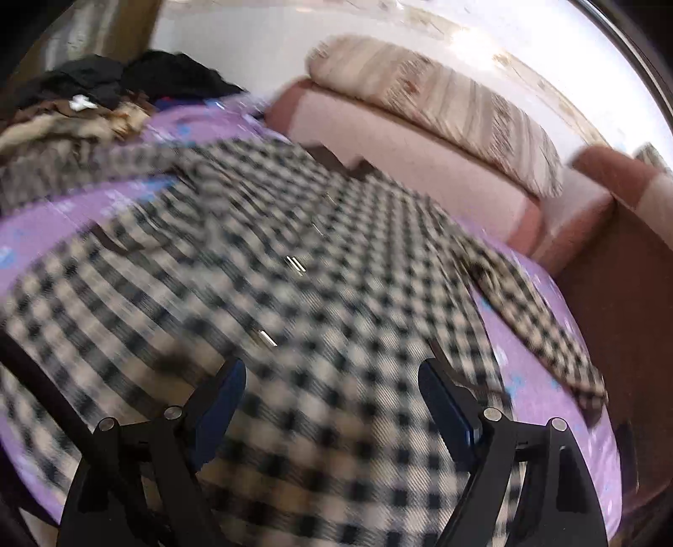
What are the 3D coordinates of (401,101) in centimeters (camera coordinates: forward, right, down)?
(44.9, 15.5, -42.0)

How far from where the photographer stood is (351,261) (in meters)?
0.264

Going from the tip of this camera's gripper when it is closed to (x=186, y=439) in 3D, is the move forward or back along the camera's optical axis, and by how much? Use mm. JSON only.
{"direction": "back", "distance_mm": 70}

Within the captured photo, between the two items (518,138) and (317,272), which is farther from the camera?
(518,138)

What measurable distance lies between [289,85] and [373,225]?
0.516 m

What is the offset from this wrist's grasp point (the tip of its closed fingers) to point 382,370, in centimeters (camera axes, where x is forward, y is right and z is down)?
(5.2, 3.6, 2.3)

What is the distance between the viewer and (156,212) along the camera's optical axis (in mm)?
213

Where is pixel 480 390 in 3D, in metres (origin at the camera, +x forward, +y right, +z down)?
(0.187, 0.130, 0.088)

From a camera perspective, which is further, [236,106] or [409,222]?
[236,106]

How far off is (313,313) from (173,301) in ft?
0.350

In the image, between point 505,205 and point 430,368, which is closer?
point 430,368

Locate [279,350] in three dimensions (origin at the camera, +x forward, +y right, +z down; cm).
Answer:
(16.4, -3.5, 4.0)

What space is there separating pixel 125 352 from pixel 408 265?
281 mm

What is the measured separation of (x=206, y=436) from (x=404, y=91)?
656 millimetres

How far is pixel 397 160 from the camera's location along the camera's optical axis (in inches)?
20.75

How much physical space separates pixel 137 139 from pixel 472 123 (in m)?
0.742

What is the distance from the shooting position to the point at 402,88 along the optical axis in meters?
0.441

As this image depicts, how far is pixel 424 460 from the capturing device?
0.132 metres

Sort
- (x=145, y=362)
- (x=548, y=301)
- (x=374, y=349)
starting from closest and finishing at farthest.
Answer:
(x=145, y=362) < (x=374, y=349) < (x=548, y=301)

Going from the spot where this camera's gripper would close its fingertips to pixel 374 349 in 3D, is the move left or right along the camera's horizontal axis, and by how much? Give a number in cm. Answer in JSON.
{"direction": "right", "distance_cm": 3.2}

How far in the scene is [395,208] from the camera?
15.81 inches

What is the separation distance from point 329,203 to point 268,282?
0.606ft

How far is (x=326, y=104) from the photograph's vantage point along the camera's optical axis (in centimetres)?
49.9

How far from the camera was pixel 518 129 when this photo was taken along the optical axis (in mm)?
452

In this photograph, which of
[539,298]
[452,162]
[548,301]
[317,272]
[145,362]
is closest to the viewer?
[145,362]

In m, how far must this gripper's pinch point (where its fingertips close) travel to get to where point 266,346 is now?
0.056

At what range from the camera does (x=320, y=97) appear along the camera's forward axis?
1.626ft
